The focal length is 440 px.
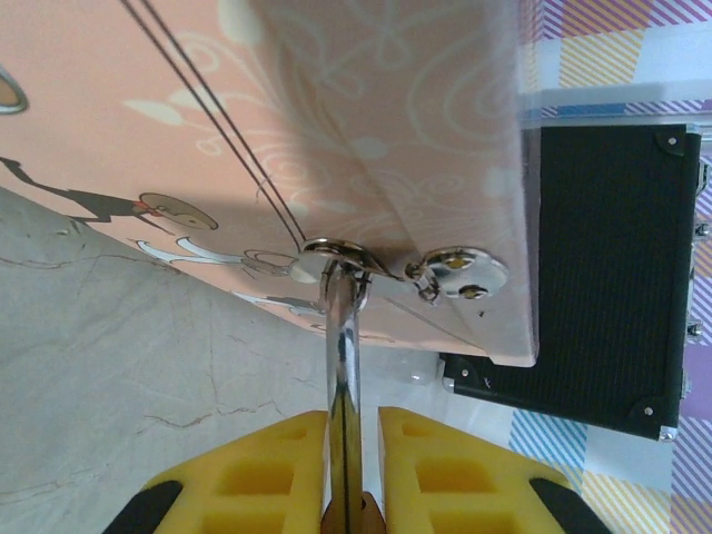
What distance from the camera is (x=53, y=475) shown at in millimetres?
107

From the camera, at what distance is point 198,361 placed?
0.15m

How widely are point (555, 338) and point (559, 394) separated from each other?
0.05 metres

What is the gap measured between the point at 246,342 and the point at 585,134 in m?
0.43

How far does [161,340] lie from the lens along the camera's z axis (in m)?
0.13

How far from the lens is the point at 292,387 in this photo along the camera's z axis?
0.20 m

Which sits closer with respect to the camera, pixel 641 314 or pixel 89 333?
pixel 89 333

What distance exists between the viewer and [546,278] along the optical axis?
0.43 m

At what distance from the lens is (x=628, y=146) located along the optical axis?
1.406ft

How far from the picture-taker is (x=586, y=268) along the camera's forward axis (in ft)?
1.38

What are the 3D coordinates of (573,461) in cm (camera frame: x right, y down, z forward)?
(27.6, 23.8, 53.4)

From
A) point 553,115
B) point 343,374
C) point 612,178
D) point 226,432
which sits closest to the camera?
point 343,374

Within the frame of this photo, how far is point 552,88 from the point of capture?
2.004ft

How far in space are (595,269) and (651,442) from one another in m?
0.26

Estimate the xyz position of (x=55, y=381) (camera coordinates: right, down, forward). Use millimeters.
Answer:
(-71, 27, 104)

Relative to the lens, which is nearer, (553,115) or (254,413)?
(254,413)

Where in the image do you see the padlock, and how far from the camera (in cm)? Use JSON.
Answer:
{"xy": [344, 367], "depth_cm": 7.2}

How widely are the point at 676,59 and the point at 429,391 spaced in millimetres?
494
